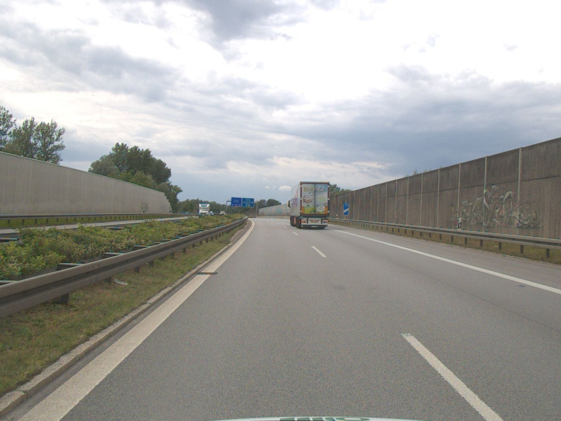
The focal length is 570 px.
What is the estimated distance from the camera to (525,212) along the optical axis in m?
24.0

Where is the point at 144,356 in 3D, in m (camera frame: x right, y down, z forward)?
(-1.43, 1.47, 6.02)

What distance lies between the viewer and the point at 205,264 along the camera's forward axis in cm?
1562

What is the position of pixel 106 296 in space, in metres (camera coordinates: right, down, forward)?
(-2.69, 1.26, 8.83)

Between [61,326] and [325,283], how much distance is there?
658cm

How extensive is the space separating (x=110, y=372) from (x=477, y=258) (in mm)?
16293

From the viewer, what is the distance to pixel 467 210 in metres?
31.1

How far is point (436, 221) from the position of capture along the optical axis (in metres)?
37.0

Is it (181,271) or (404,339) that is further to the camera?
(181,271)

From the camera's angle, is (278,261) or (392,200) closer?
(278,261)

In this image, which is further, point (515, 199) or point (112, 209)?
point (112, 209)

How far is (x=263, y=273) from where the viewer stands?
46.3 ft

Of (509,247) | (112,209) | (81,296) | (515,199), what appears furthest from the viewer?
(112,209)

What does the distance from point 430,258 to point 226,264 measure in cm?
708

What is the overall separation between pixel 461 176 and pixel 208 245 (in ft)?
55.3

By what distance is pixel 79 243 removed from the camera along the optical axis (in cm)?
1056

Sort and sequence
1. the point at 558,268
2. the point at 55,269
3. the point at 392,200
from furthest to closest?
the point at 392,200
the point at 558,268
the point at 55,269

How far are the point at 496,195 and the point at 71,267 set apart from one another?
23490 millimetres

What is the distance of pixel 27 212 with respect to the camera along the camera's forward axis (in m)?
40.5

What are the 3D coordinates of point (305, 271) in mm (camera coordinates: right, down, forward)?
(659, 1502, 14605)

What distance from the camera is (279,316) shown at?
8550 mm

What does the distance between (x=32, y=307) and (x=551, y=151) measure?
2097 cm

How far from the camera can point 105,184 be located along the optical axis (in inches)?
2410
